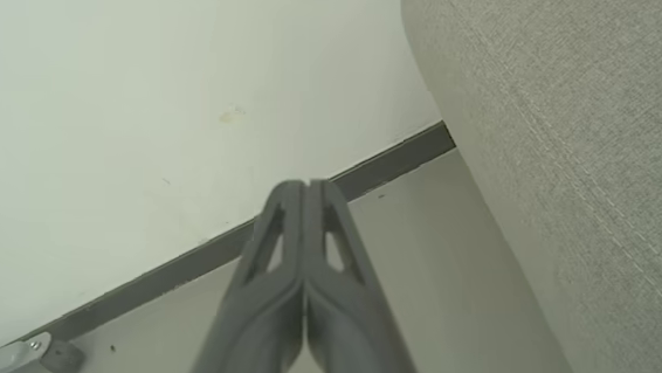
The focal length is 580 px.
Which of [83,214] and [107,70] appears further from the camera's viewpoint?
[83,214]

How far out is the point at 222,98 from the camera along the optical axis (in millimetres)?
680

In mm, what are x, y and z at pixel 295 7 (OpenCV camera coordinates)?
(-37, -194, 615)

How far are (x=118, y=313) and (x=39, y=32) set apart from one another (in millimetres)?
472

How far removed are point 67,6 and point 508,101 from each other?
48.5 cm

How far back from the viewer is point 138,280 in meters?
0.863

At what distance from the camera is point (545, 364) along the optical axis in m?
0.531

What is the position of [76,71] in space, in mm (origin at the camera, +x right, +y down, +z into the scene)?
(-284, -129, 638)

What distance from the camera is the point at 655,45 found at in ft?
0.811

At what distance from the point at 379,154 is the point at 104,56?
356mm

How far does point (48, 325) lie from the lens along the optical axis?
90.4 cm

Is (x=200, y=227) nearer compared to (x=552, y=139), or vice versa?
(x=552, y=139)

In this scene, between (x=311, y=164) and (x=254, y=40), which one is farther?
(x=311, y=164)

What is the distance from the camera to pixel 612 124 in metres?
0.246

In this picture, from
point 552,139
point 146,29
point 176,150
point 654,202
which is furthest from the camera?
point 176,150

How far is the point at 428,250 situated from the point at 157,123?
362 millimetres

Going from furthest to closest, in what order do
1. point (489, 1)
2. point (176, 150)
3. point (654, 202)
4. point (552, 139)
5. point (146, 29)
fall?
1. point (176, 150)
2. point (146, 29)
3. point (489, 1)
4. point (552, 139)
5. point (654, 202)

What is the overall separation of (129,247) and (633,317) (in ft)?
2.376

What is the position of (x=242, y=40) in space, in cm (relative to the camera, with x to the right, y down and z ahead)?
(-9.7, -16.3, 63.4)

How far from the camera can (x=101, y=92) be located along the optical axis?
657mm

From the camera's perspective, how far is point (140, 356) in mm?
822

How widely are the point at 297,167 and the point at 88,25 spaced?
11.89 inches

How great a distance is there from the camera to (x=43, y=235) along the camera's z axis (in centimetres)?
78.6
